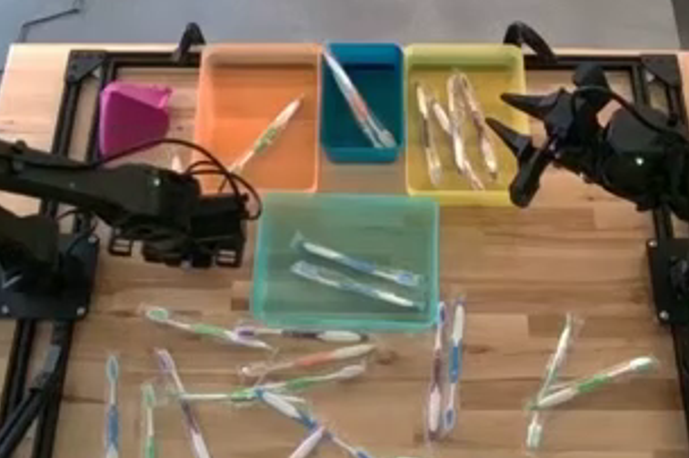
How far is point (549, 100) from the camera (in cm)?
85.8
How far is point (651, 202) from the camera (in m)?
0.828
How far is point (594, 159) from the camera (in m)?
0.813
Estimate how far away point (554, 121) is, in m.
0.789
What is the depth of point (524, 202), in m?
0.845
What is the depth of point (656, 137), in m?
0.733
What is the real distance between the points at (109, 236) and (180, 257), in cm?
10.1
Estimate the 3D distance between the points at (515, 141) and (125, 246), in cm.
52.9
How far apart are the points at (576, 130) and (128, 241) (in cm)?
59.4
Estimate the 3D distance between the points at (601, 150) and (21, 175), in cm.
61.7
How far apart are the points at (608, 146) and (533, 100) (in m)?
0.109
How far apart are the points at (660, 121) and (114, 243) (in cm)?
69.4
